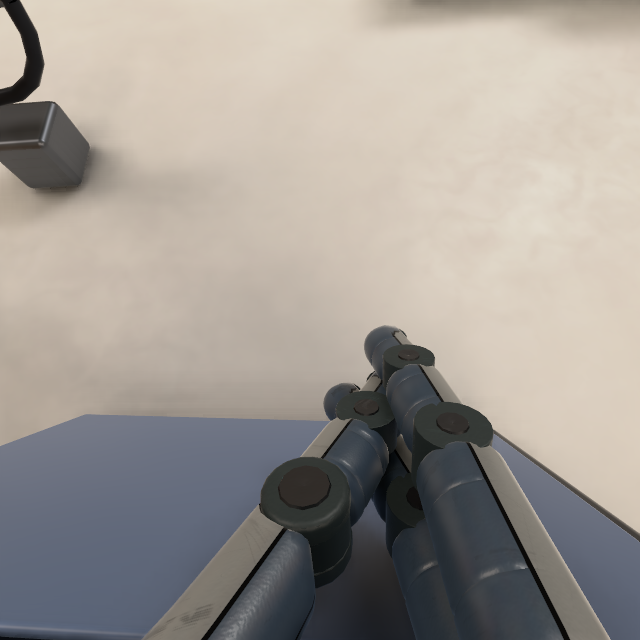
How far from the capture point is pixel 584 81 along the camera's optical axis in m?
0.349

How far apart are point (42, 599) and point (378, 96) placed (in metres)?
0.405

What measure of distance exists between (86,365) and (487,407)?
0.937 feet

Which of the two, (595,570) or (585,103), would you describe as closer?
(595,570)

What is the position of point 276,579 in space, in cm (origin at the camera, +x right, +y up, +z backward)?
(-0.7, -4.0, -5.7)

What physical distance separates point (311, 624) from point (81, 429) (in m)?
0.175

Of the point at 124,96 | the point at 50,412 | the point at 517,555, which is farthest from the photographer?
the point at 124,96

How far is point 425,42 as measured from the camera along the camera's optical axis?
37.9 centimetres

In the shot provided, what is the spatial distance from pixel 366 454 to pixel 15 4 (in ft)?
1.041

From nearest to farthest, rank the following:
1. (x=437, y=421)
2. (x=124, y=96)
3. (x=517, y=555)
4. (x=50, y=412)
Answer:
1. (x=517, y=555)
2. (x=437, y=421)
3. (x=50, y=412)
4. (x=124, y=96)

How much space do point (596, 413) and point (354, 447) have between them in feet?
0.791

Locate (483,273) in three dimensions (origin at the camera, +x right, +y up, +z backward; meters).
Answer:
(0.125, 0.036, -0.284)

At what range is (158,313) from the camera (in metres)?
0.284

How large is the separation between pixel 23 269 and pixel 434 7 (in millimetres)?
478

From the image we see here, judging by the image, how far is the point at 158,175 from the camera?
33.3 cm

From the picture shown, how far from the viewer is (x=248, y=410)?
0.837 feet

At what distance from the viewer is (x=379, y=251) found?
0.295 m

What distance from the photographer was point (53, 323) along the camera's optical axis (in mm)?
285

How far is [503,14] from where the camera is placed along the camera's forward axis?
1.274 feet

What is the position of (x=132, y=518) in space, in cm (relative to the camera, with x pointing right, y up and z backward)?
(-5.6, -5.9, -11.0)

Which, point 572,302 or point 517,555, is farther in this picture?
point 572,302

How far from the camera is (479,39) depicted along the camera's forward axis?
377 mm

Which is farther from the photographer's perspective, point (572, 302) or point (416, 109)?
point (416, 109)
